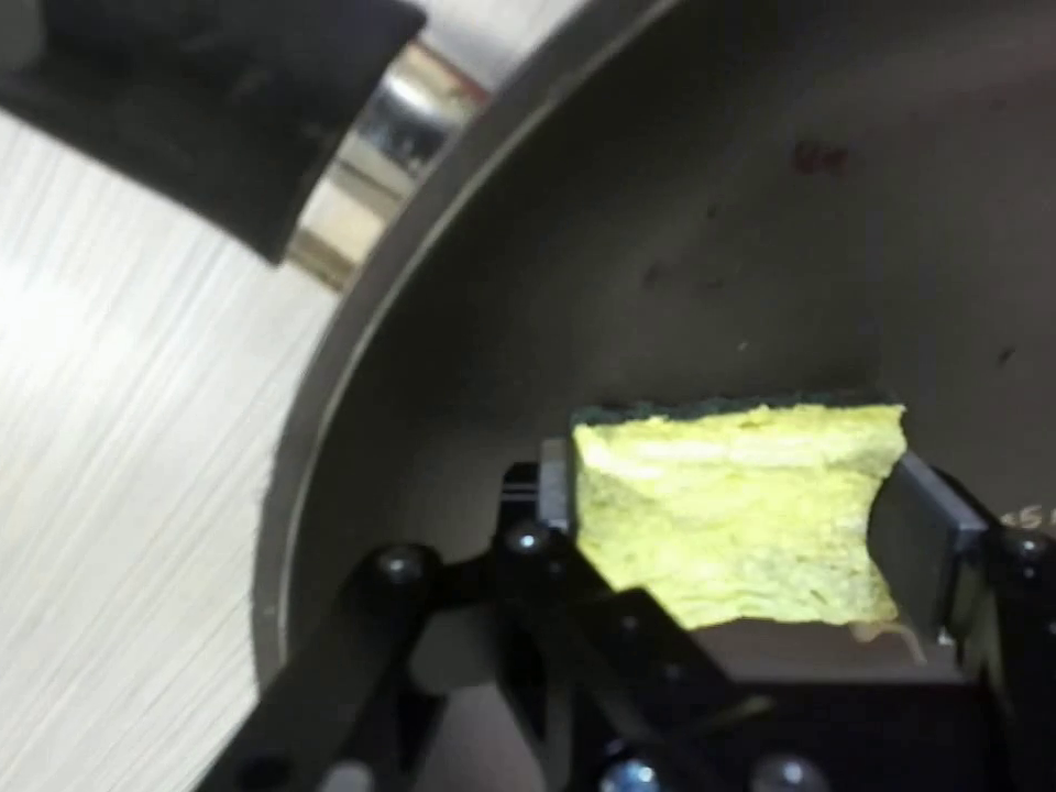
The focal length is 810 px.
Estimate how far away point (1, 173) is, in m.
0.176
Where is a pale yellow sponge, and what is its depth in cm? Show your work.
Pixel: (725, 498)
Edges: (738, 412), (745, 617)
Size in pixels = sqrt((745 - 738)**2 + (617 - 412)**2) = 205 px
Physical size ~ 4.1 cm
Distance from the camera = focal length * physical size / size in pixels = 810 * 4.1 / 205 = 16.2 cm
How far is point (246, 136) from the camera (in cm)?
16.3
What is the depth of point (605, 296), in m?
0.164
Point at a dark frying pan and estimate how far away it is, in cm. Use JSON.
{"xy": [921, 199], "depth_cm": 14.7}
